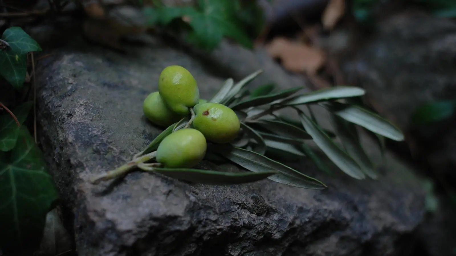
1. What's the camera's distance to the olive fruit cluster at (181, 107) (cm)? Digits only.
19.5
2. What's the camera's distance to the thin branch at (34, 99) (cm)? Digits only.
22.8
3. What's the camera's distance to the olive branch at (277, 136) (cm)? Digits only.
22.8
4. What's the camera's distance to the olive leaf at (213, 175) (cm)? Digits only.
17.7
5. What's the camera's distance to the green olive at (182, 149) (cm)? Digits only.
17.7
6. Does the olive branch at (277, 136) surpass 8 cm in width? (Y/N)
N
